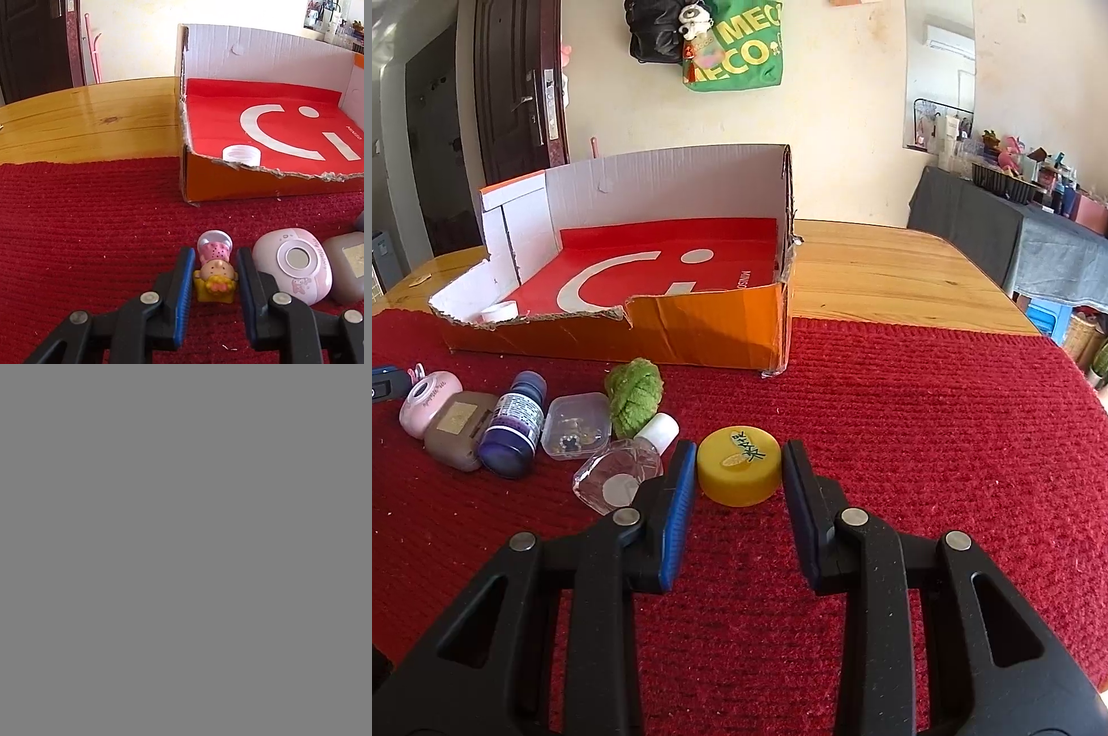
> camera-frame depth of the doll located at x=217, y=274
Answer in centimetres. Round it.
10 cm
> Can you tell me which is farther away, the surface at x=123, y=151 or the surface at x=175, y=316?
the surface at x=123, y=151
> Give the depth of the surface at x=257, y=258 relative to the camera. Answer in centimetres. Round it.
11 cm
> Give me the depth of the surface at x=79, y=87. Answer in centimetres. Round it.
38 cm
